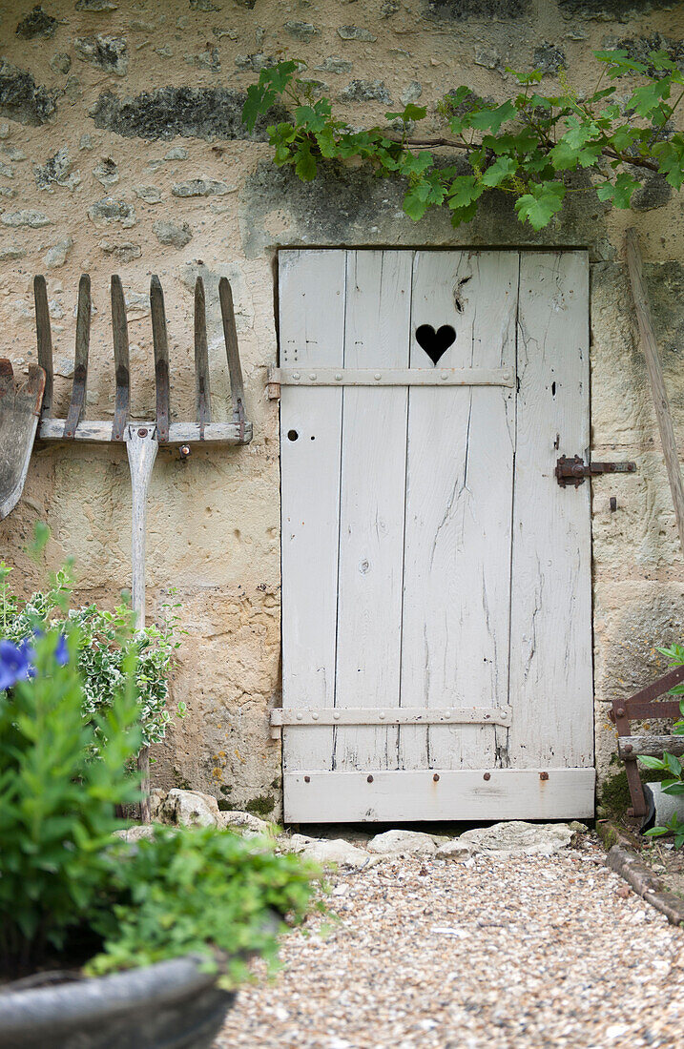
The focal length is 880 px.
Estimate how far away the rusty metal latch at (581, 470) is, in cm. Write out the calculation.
Edges: (555, 470), (636, 470)
True size ≈ 25.3 cm
Apparent size = 636 - 555 = 81 px
Distance = focal length · true size / apparent size = 880 · 25.3 / 81 = 274.9 cm
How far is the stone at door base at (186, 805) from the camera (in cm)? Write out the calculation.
Edges: (158, 812), (222, 821)
True size ≈ 18.1 cm
Apparent size = √((222 - 158)² + (821 - 812)²) = 65 px
Distance = focal length · true size / apparent size = 880 · 18.1 / 65 = 245.0 cm
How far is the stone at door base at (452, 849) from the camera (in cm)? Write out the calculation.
Edges: (436, 850), (474, 850)
True size ≈ 11.3 cm
Apparent size = 474 - 436 = 38 px
Distance = focal length · true size / apparent size = 880 · 11.3 / 38 = 261.7 cm
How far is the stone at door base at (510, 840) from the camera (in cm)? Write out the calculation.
Edges: (459, 838), (571, 838)
True size ≈ 34.3 cm
Apparent size = 571 - 459 = 112 px
Distance = focal length · true size / apparent size = 880 · 34.3 / 112 = 269.5 cm
